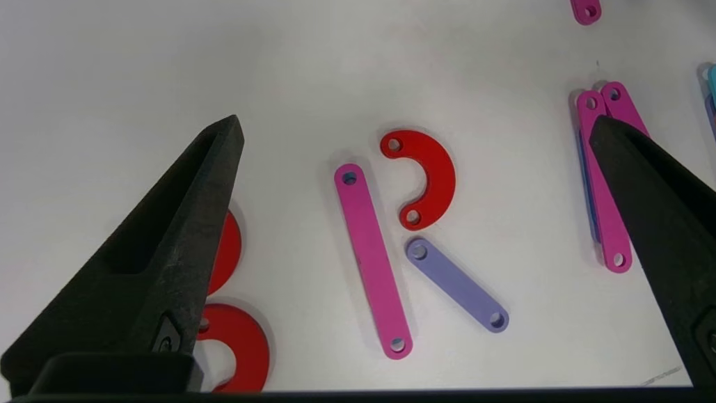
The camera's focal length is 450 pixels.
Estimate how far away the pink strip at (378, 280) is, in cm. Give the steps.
True size ≈ 13.2 cm
Opposite edges: (345, 164), (400, 358)
Size in the image = sqrt((400 - 345)^2 + (358 - 164)^2) = 202 px
Depth = focal length * true size / size in the image = 450 * 13.2 / 202 = 29.4 cm
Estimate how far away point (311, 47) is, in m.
0.310
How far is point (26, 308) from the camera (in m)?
0.275
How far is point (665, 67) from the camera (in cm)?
34.1
